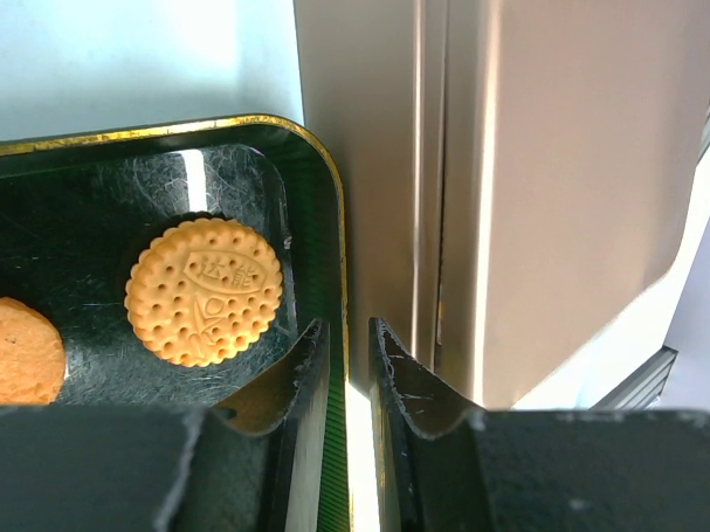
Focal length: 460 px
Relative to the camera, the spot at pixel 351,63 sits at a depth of 0.13 metres.
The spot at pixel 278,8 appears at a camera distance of 0.14 metres.
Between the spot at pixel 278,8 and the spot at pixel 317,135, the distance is 0.04 metres.
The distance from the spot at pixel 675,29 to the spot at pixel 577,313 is 0.12 metres.
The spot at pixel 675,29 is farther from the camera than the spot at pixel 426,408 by 0.10 metres.
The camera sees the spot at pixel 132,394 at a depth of 0.15 metres.
